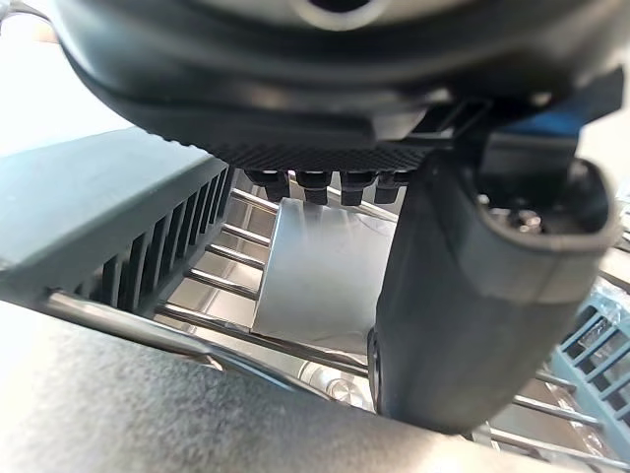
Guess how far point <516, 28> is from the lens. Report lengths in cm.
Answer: approximately 3.8 centimeters
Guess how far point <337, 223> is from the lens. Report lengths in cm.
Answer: approximately 13.8 centimeters
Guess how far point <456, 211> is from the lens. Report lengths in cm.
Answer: approximately 4.8 centimeters
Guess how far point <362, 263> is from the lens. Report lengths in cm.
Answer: approximately 12.9 centimeters
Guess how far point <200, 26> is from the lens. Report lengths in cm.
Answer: approximately 4.0 centimeters
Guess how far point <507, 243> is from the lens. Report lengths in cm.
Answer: approximately 4.4 centimeters
